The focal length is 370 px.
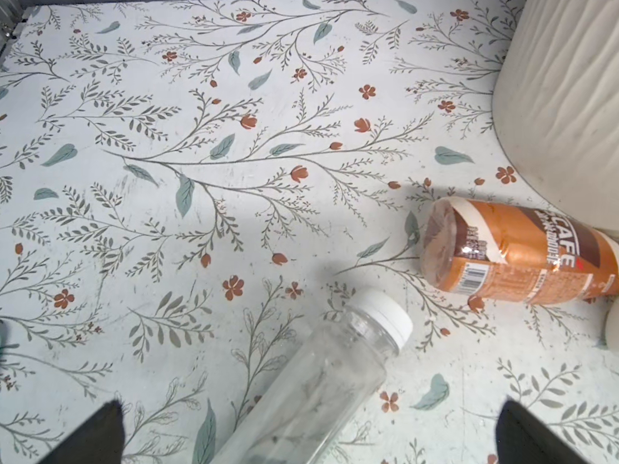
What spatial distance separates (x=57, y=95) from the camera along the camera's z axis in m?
0.37

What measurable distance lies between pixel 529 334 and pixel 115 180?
13.43 inches

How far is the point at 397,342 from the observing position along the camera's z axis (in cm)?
21.4

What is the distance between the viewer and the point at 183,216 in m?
0.31

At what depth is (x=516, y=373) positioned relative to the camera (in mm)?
246

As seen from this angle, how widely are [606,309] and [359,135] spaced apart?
0.22m

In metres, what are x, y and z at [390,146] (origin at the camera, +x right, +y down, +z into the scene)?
(0.071, -0.071, 0.325)

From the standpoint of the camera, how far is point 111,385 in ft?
0.84

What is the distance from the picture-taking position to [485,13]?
0.39 m

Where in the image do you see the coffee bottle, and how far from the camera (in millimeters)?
(519,253), 218 millimeters

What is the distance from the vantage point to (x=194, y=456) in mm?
236

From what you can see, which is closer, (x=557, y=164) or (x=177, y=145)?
(x=557, y=164)

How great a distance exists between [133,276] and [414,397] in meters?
0.21

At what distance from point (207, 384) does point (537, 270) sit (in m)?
0.21

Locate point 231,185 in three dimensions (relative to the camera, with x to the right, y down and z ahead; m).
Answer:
(-0.066, -0.038, 0.318)

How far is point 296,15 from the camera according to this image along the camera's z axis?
40.5 centimetres

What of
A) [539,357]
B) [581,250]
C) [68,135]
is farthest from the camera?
[68,135]

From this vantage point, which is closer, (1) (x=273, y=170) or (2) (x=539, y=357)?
(2) (x=539, y=357)

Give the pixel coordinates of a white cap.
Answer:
[382,319]
